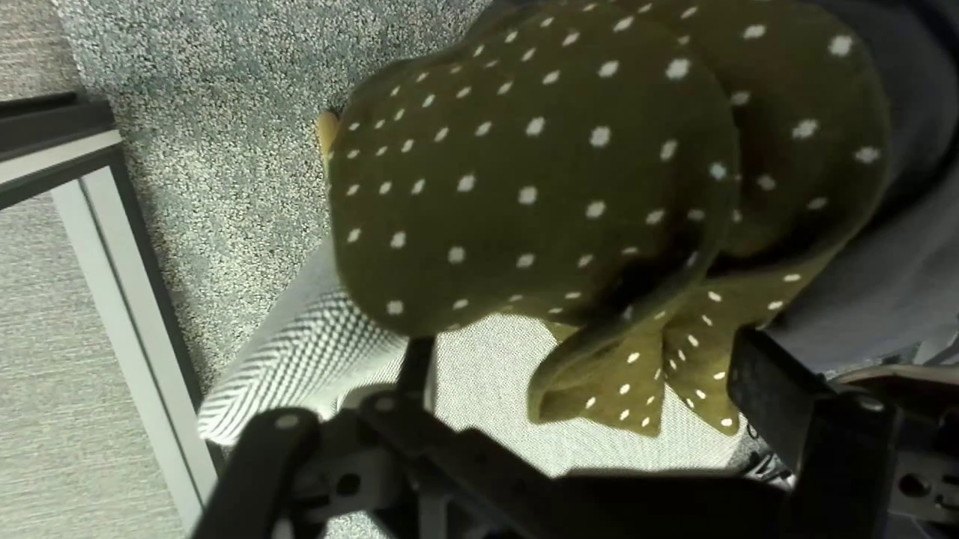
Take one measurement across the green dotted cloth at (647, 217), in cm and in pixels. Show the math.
Real size ≈ 12.4 cm
Endpoints: (332, 217), (867, 217)
Apparent size = 867 - 332 = 535 px
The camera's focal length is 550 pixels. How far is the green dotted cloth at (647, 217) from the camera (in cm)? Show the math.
Depth = focal length · real size / apparent size = 550 · 12.4 / 535 = 12.7 cm
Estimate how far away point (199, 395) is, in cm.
102.1
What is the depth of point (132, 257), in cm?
88.1
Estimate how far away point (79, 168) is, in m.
0.737
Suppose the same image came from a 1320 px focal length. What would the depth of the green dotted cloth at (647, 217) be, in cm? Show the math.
Depth = focal length · real size / apparent size = 1320 · 12.4 / 535 = 30.6 cm
